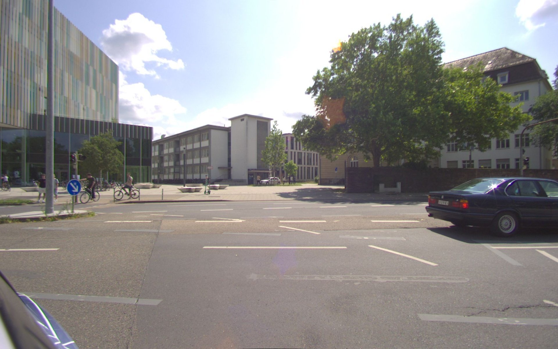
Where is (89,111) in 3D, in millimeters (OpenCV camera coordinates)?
(-36405, -11814, 57091)

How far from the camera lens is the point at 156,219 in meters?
9.83

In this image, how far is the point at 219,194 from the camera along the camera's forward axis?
85.3 feet

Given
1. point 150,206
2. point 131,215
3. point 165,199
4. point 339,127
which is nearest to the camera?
point 131,215

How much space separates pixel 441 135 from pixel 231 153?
42075mm

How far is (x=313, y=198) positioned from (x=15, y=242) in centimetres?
1837

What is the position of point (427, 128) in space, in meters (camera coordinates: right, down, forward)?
(11.52, -3.31, 21.82)

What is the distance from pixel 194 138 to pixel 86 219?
54.3m

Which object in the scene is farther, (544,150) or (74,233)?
(544,150)

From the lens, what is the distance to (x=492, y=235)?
6.72m

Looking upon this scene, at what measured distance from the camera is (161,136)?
7857cm

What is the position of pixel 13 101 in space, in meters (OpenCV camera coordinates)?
(-34.19, -9.22, 37.97)

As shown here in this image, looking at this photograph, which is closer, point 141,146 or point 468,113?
point 468,113

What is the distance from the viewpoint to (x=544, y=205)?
6.77 meters

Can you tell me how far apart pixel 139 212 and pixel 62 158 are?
39552 millimetres

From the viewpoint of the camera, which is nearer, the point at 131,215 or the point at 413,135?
the point at 131,215

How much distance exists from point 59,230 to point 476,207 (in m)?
10.7

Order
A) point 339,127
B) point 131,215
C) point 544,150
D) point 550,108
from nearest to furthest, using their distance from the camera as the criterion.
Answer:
point 131,215 → point 339,127 → point 550,108 → point 544,150

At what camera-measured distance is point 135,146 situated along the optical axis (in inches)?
1945

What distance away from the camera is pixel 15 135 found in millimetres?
39594

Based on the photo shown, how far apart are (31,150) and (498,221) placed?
52060mm

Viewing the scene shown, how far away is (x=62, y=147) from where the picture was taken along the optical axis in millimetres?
42899

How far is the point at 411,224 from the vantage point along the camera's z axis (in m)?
8.48
